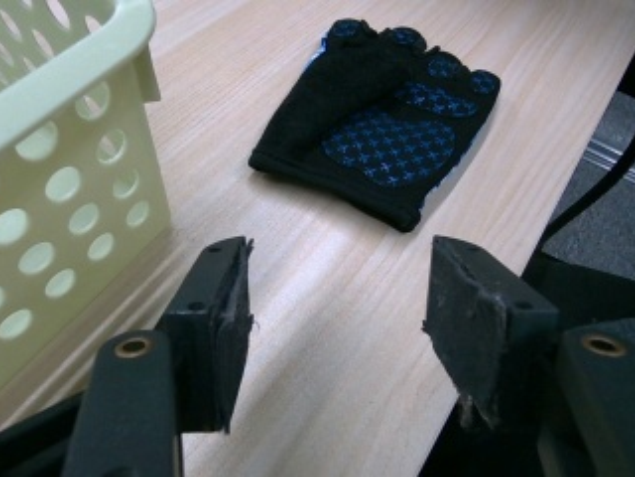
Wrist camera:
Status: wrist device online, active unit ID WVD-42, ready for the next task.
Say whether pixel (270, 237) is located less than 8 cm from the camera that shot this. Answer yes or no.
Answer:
No.
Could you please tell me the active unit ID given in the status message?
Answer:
The active unit ID is WVD-42.
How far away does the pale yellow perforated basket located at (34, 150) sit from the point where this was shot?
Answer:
~8.8 cm.
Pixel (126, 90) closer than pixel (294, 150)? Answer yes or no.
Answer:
Yes.
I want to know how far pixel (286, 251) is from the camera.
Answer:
~15.7 cm.
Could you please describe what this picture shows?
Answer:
A black fingerless glove with blue patterned patches lies on a light wood-grain table beside a pale green basket with round holes, with two dark gripper jaws in the foreground.
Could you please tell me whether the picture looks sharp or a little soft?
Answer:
The picture looks a little soft and slightly grainy.
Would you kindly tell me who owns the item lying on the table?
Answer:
Sorry, I can't tell from the photo.
